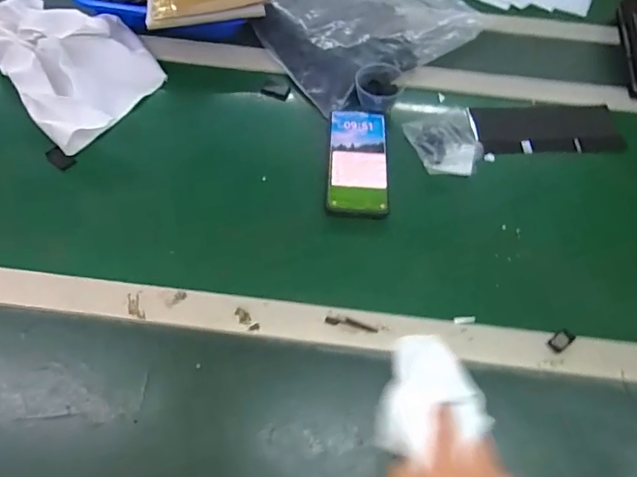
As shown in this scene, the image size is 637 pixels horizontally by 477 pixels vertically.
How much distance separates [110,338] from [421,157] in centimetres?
41.7

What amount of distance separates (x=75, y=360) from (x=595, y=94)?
74.6 cm

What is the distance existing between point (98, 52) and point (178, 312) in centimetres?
40.6

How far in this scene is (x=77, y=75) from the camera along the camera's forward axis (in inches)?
25.54

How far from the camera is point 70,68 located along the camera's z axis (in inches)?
25.45

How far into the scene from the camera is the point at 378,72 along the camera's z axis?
0.650 m

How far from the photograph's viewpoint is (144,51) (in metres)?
0.680

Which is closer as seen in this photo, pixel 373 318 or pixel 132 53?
pixel 373 318

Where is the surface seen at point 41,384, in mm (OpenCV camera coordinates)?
(-275, 145, 478)

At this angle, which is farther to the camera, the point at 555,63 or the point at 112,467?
the point at 555,63

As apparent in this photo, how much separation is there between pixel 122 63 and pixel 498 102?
52.5 centimetres

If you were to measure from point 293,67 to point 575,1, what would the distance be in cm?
53.0

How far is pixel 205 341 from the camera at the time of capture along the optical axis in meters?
0.491

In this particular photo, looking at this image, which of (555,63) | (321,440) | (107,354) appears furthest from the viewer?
(555,63)

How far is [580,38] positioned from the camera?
742mm

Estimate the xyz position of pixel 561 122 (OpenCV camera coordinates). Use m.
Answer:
(0.328, -0.156, 0.648)

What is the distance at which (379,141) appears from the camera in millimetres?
610

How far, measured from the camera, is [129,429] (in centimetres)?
46.7

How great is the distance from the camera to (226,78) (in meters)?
0.688

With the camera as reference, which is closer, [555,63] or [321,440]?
[321,440]

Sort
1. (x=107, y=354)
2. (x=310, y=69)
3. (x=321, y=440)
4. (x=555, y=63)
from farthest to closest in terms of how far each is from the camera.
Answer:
(x=555, y=63), (x=310, y=69), (x=107, y=354), (x=321, y=440)

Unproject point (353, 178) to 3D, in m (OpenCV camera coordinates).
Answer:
(0.042, -0.072, 0.576)

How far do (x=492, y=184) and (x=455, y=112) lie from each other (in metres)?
0.111
